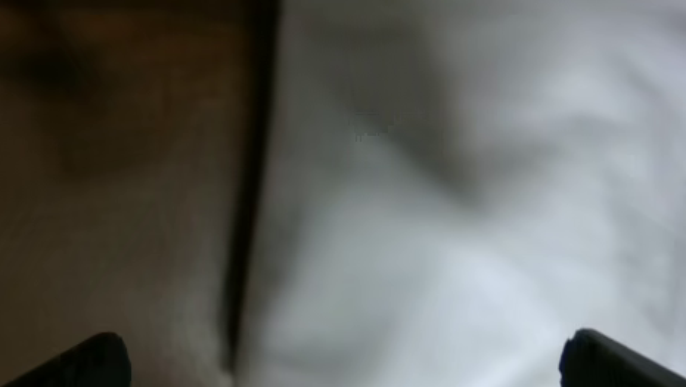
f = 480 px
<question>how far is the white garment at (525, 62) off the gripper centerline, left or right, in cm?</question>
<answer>right: 6.7 cm</answer>
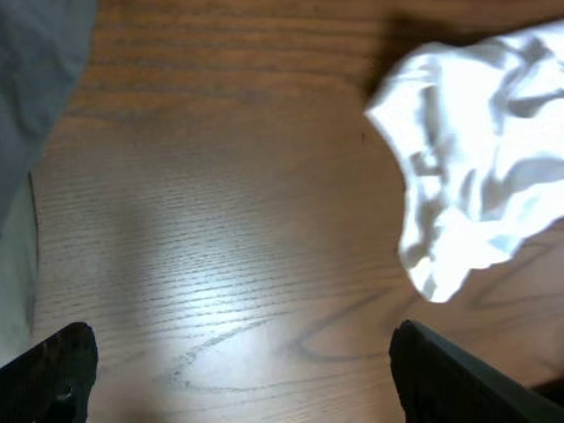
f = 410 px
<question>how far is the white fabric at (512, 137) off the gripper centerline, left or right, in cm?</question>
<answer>right: 21.7 cm</answer>
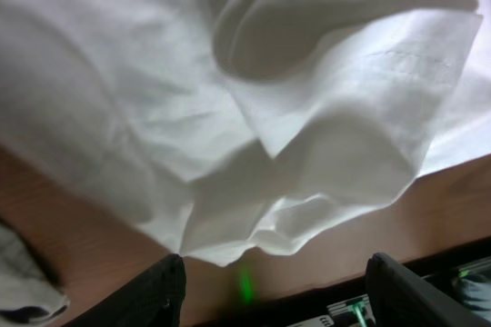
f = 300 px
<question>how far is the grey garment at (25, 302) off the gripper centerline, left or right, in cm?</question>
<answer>left: 15.9 cm</answer>
